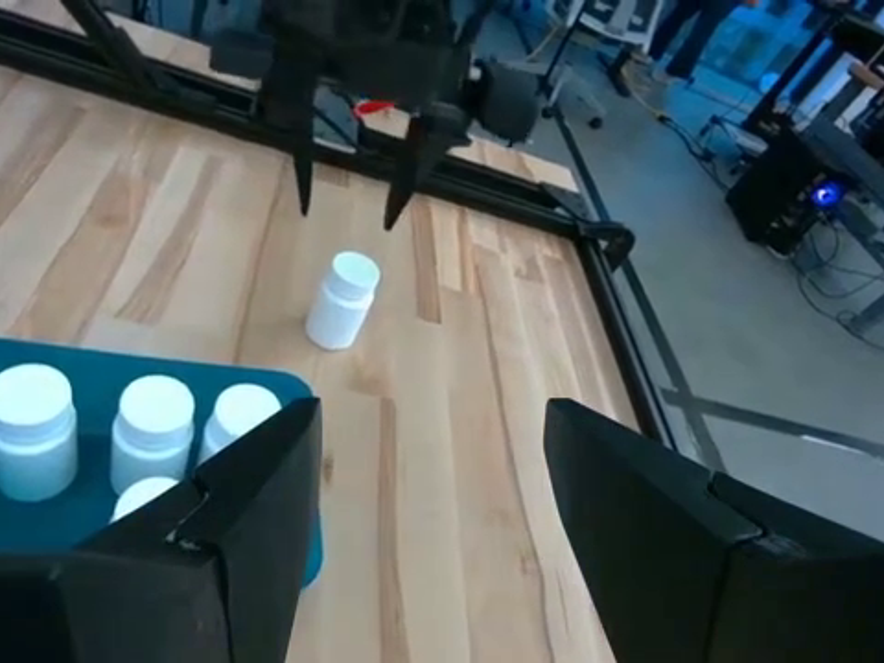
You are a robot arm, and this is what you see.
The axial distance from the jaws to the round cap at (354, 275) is 32 cm.
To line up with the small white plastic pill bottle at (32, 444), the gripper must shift left.
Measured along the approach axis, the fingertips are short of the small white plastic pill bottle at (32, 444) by 15 cm.
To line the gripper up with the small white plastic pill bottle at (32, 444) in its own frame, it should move 18 cm to the left and 10 cm down.
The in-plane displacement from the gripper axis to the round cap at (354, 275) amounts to 4 cm to the left and 6 cm down.
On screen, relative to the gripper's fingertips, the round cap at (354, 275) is higher.
